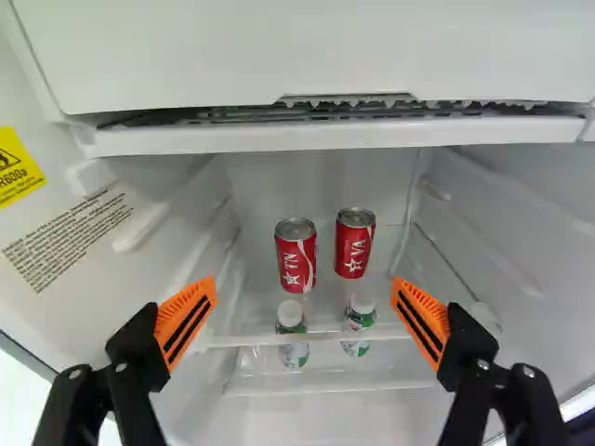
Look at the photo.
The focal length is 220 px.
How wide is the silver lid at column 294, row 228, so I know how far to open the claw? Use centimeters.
5.3

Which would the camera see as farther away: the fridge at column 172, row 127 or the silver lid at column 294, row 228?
silver lid

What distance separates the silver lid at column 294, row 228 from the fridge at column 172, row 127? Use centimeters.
18.6

